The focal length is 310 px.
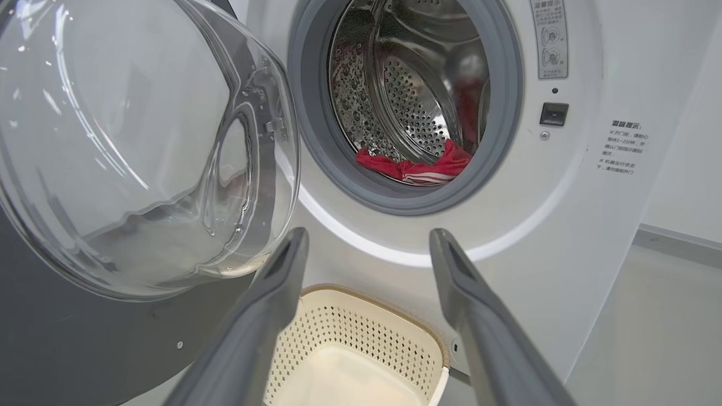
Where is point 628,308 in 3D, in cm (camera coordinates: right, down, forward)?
(55.0, 21.7, 63.0)

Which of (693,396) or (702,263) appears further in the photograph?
(702,263)

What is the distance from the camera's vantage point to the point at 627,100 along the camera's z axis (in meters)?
0.240

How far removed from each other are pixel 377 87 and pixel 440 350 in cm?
56.9

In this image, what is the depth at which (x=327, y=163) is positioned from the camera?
0.474m

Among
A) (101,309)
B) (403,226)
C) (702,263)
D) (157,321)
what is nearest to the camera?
(101,309)

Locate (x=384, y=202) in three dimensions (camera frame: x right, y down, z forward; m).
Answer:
(0.033, -0.001, 0.451)

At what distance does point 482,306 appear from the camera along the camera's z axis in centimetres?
7.5

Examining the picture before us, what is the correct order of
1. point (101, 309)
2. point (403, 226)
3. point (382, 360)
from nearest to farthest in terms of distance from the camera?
point (101, 309) < point (403, 226) < point (382, 360)

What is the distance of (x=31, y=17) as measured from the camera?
5.83 inches

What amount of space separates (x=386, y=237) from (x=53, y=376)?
0.381 m

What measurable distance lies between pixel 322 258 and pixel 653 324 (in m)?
0.658

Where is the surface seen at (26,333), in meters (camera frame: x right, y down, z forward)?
(-0.199, 0.078, 0.170)

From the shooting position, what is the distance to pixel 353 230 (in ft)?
1.673

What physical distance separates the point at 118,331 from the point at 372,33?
0.674 metres

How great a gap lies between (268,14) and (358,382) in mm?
580

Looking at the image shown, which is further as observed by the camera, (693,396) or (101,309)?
(693,396)

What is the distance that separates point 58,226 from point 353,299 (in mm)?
416

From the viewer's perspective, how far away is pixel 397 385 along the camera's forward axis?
1.675ft

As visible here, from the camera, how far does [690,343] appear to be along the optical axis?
553 mm

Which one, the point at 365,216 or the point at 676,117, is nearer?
the point at 676,117

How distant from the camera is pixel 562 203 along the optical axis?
0.301m

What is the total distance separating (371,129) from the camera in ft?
2.361
